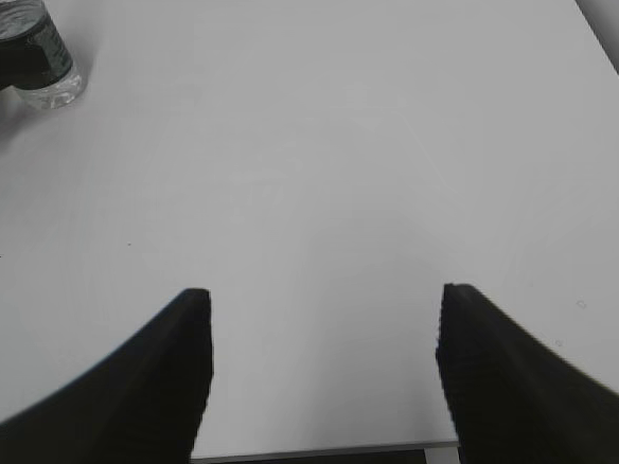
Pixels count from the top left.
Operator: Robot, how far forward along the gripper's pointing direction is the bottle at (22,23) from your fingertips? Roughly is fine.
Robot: 37 cm
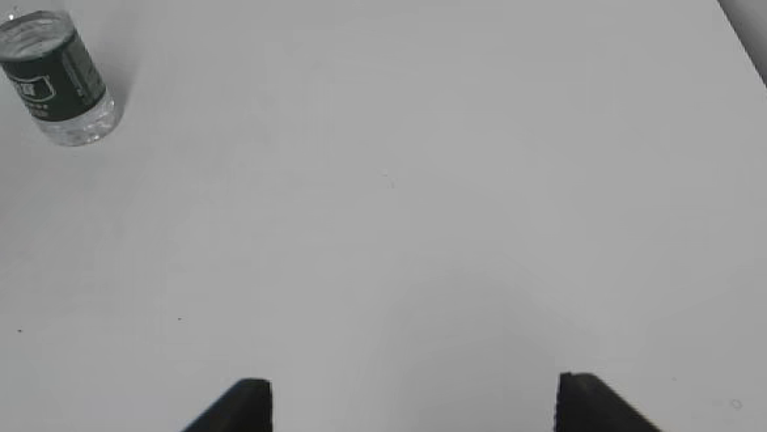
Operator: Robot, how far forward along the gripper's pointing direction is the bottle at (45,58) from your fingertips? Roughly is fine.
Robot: 37 cm
